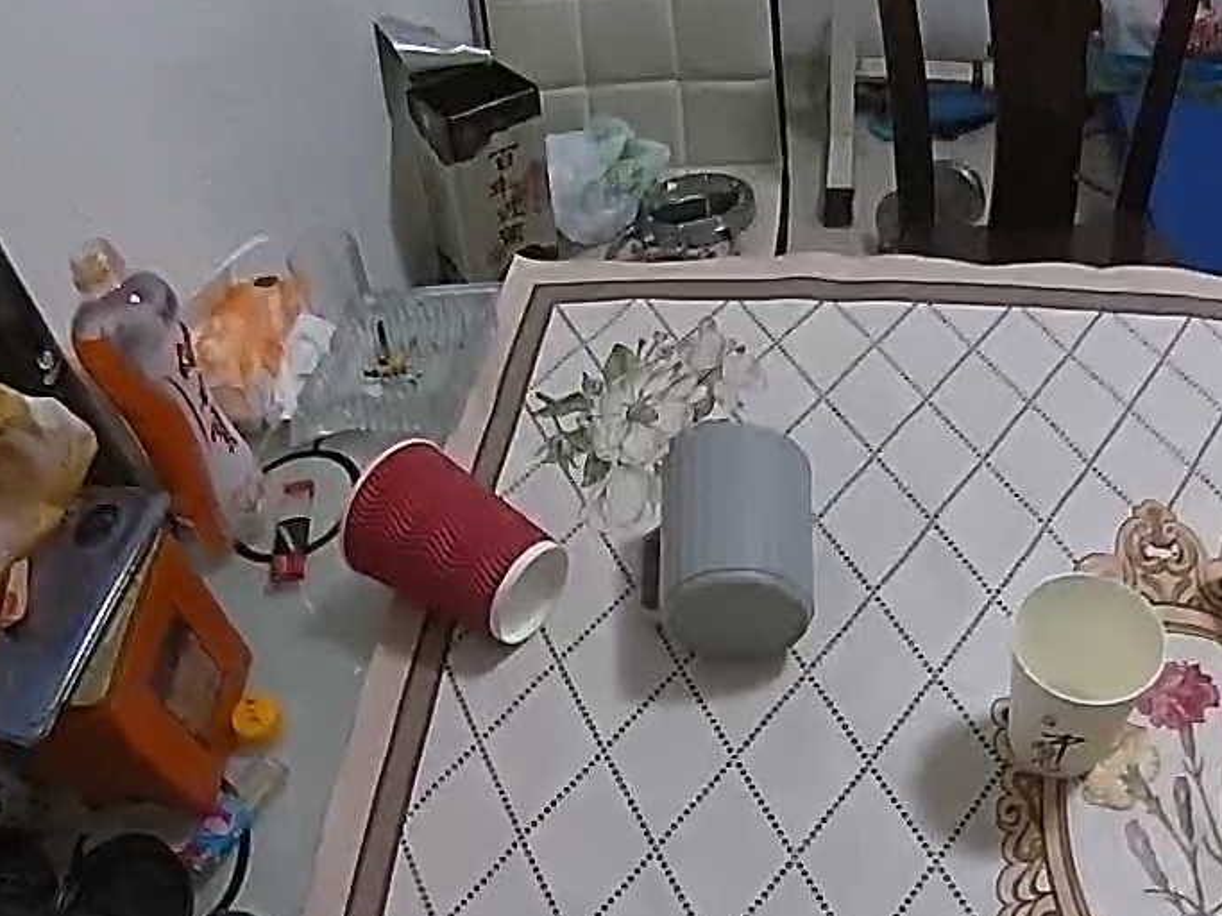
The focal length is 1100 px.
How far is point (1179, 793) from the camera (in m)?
0.517
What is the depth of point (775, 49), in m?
1.331
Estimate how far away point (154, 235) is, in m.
0.726
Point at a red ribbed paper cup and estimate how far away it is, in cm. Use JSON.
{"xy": [433, 534], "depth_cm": 56.5}
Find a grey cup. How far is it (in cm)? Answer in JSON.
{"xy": [730, 557], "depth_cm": 53.3}
